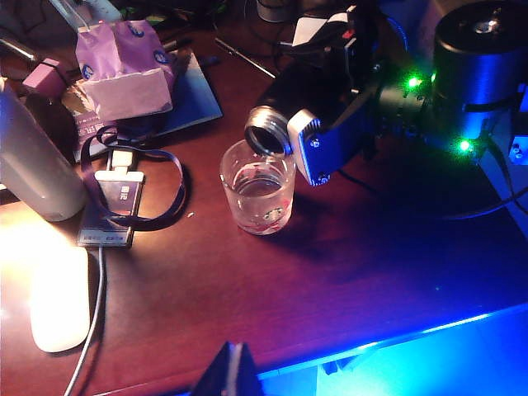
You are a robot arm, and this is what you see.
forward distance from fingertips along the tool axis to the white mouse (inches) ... 9.5
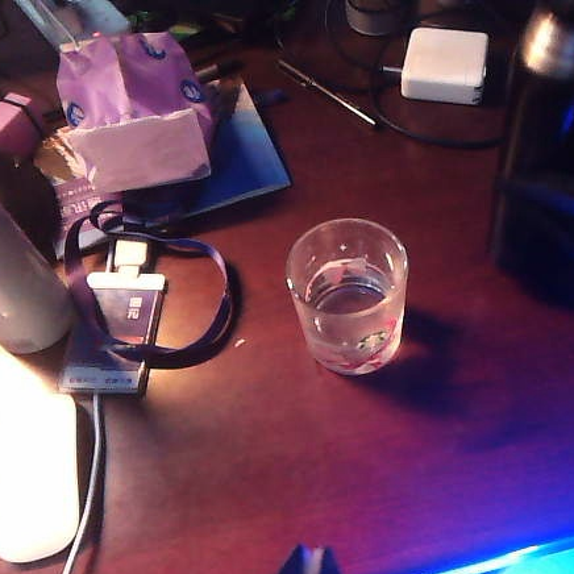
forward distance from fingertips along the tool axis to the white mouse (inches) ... 8.8
